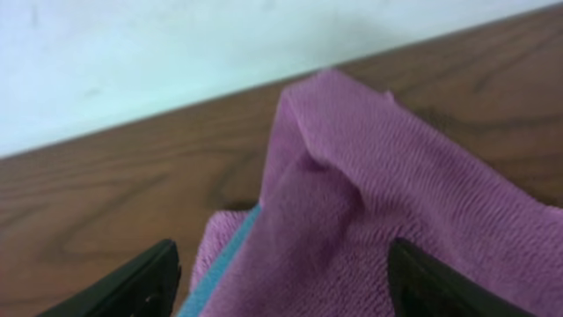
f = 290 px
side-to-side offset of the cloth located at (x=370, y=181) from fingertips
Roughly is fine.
4 cm to the right.
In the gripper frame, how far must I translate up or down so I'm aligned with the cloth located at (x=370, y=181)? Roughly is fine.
1 cm up.
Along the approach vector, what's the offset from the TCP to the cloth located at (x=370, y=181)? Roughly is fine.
Around 4 cm.
